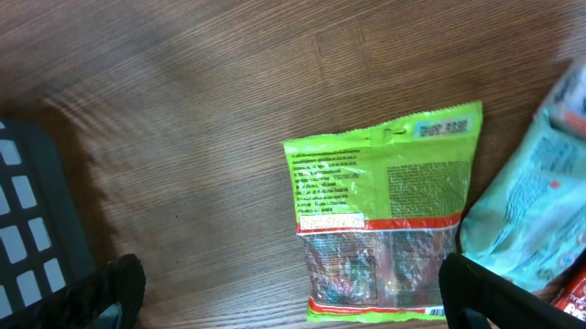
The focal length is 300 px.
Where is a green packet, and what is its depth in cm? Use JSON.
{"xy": [381, 175], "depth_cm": 21.8}
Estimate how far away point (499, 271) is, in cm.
22.0
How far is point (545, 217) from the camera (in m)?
0.206
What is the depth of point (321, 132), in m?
0.248
